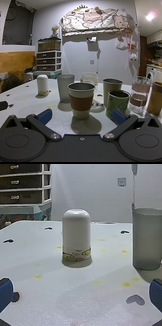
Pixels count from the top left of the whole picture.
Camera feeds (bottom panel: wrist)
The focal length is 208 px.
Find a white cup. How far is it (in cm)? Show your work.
Position in the image: (76, 238)
Opposite edges: (62, 235), (90, 235)
Size in the image = 90 - 62 = 28 px
Actual size: about 6.1 cm
Distance from the camera = focal length * actual size / size in the image = 208 * 6.1 / 28 = 45.3 cm
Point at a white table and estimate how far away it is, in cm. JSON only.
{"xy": [70, 304], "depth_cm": 29.5}
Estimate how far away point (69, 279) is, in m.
0.370
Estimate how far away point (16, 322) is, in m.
0.250
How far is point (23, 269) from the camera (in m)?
0.409
